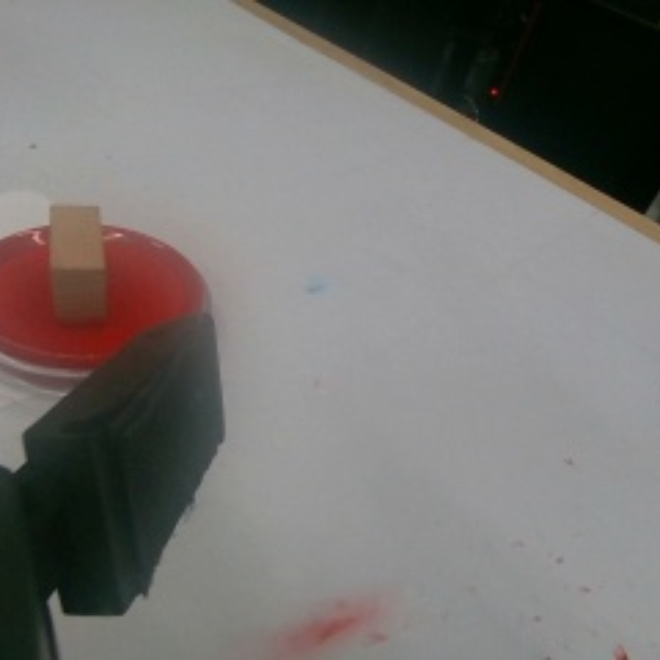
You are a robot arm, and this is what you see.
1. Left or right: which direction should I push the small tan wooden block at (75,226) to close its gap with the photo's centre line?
right
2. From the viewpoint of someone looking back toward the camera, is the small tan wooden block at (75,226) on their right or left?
right
